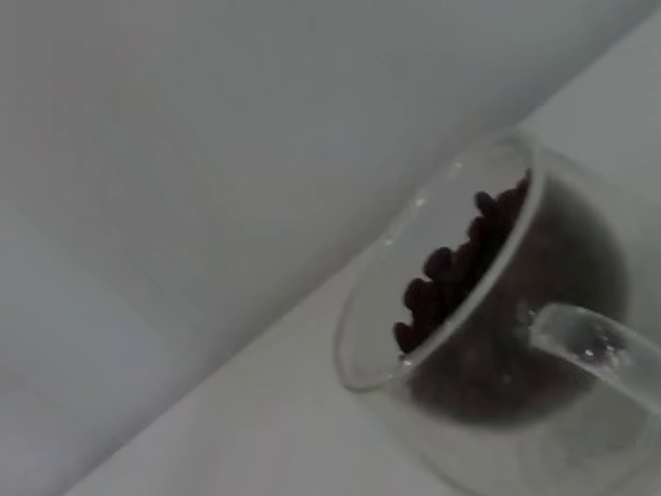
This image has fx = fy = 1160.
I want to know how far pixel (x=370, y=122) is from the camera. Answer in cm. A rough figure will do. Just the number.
59

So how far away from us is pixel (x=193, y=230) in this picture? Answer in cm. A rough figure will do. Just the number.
66

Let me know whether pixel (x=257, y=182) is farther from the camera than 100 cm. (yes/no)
no

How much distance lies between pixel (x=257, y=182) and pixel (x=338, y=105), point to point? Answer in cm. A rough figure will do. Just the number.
7

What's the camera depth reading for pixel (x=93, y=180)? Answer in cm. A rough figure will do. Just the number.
64

